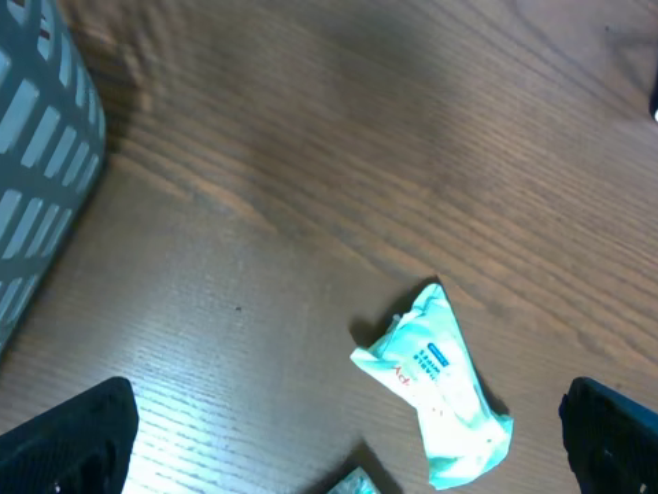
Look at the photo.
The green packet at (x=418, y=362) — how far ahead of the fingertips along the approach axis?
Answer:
around 14.6 cm
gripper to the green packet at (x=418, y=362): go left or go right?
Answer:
right
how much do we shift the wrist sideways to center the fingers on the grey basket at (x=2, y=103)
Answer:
9.9 cm to the left
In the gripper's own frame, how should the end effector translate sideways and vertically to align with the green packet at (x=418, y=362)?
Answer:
4.6 cm to the right, 11.4 cm down
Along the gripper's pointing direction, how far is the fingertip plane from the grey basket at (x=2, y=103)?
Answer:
around 6.3 cm
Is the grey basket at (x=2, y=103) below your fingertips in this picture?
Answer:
no
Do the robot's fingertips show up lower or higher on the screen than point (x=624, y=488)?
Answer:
higher
